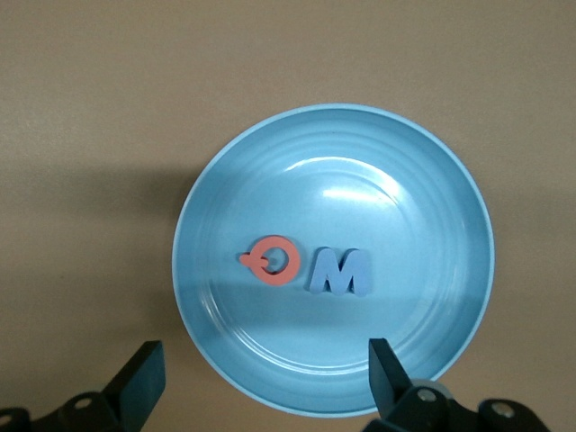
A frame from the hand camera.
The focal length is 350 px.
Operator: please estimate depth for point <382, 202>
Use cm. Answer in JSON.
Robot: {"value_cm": 23.1}
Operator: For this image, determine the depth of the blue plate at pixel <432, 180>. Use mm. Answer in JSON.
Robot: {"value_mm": 224}
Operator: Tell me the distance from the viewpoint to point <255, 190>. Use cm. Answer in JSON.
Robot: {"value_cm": 22.7}
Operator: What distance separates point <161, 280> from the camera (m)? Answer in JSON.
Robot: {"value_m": 0.238}
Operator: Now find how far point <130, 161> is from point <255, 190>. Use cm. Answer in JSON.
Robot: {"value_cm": 8.5}
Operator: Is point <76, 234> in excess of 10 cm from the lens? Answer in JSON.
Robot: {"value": true}
